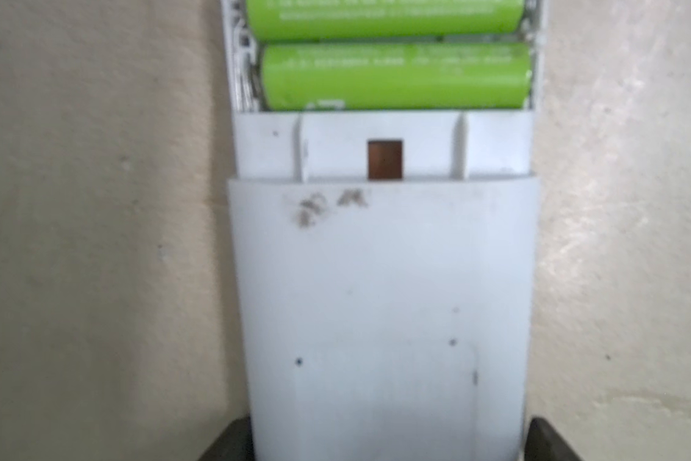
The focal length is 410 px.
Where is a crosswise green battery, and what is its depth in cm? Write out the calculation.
Pixel: (311, 76)
Opposite edges: (261, 77), (531, 75)
Span in pixels = sqrt((531 - 261)**2 + (77 - 75)**2) = 270 px
Actual span ~ 4.3 cm
Depth = focal length * actual span / span in pixels = 410 * 4.3 / 270 = 6.5 cm
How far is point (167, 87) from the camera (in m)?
0.08
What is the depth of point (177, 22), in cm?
7.5
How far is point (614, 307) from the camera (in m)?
0.09
